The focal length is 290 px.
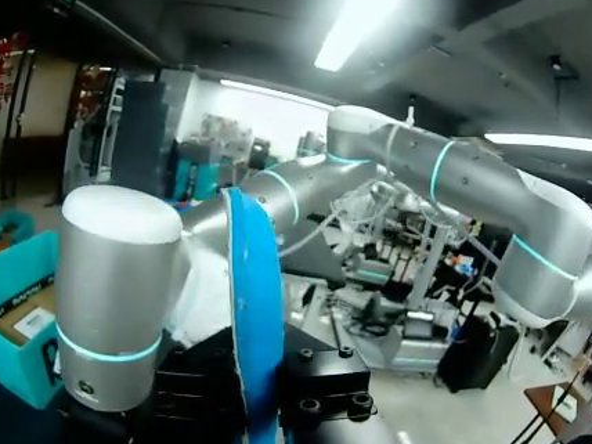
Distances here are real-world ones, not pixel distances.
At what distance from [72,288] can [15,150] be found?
13.287 ft

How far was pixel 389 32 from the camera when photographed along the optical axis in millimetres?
2509

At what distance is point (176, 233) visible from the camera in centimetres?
18.3

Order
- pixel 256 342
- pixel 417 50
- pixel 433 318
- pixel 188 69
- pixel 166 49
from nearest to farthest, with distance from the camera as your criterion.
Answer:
pixel 256 342 < pixel 433 318 < pixel 417 50 < pixel 166 49 < pixel 188 69

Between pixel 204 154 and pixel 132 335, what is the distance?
1809mm

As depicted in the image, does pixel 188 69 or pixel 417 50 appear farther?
pixel 188 69

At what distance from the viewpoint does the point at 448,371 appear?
69.63 inches

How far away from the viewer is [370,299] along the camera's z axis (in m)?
2.306

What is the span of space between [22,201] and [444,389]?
491.3 cm

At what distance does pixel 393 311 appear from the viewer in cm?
220.1

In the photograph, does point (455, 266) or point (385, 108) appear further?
point (385, 108)

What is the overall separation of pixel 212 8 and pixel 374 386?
4439 millimetres

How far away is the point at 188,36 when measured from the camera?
4.076m

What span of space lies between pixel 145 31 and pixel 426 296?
4.821m

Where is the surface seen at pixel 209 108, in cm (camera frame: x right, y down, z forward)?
(-153.4, -207.5, 487.2)

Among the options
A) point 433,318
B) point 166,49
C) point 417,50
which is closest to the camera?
point 433,318

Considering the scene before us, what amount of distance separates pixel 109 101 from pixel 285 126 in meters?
3.006

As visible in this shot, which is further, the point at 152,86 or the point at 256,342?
the point at 152,86

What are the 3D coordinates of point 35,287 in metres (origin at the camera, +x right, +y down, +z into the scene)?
(-0.695, 0.181, 0.539)

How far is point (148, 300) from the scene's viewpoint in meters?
0.176

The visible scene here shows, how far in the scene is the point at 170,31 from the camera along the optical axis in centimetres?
375.3

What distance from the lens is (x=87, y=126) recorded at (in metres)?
3.058

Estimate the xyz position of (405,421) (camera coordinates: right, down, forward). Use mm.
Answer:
(708, 1197, 1387)
